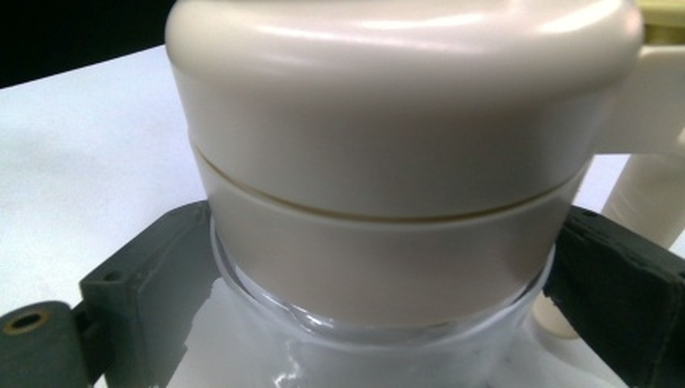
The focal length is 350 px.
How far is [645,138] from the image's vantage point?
0.060 meters

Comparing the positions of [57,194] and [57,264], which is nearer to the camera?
[57,264]

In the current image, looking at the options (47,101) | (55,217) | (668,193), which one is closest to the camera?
(668,193)

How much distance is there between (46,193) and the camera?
20.2 cm

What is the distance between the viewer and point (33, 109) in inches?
11.30

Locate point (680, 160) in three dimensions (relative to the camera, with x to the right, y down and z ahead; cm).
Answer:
(7.5, -0.7, 7.7)

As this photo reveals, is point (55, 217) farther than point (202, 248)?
Yes

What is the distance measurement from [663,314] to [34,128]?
356 millimetres

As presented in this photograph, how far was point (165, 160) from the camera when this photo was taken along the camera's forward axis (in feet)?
0.734

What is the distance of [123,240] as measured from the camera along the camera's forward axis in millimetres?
172

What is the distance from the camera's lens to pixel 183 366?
0.408ft

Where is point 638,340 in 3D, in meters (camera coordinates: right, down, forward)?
(0.054, 0.027, 0.064)

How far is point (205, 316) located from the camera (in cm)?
13.7

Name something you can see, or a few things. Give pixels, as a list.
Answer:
- cream lid [404, 122]

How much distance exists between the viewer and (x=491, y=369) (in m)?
0.111

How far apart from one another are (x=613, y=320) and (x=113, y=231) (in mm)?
201

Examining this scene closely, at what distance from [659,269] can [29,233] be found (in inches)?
9.63

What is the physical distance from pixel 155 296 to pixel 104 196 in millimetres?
173
